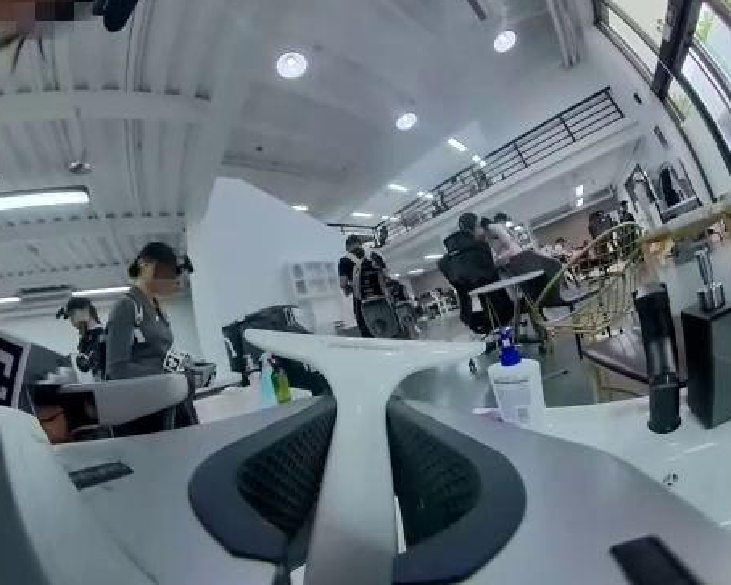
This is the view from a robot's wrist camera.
Which is closer to where the photo was taken from, the squeegee at (348, 361) or the spot at (561, 165)? Answer in JSON.
Answer:
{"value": "squeegee at (348, 361)"}
distance camera the spot at (160, 155)
Use feet. Roughly is fine. Answer in JSON.
Answer:
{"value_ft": 5}
how far apart the spot at (160, 155) and the squeegee at (348, 361)
Use feet. Roughly is fine. Answer in JSON.
Answer:
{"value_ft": 9}
From where this photo was taken, how far away is the spot at (227, 286) in feet? Roughly is fine. Answer in JSON.
Answer:
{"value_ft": 9}
From where this photo was taken, how far away is the spot at (210, 174) in feet? Roughly is fine. Answer in JSON.
Answer:
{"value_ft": 6}
Range to the spot at (337, 68) in feet? Roughly is fine. Answer in JSON.
Answer:
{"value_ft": 12}
Is the spot at (570, 400) less than 6 feet from the camera? Answer in JSON.
Answer:
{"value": true}
